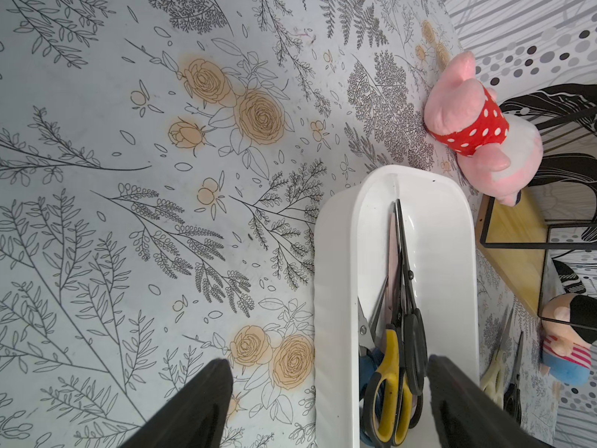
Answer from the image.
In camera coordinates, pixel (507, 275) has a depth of 393 mm.
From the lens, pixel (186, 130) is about 167 mm away.
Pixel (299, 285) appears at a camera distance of 203 mm.
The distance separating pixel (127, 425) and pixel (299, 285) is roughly 123 mm.
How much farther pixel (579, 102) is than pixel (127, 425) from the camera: 197 mm.
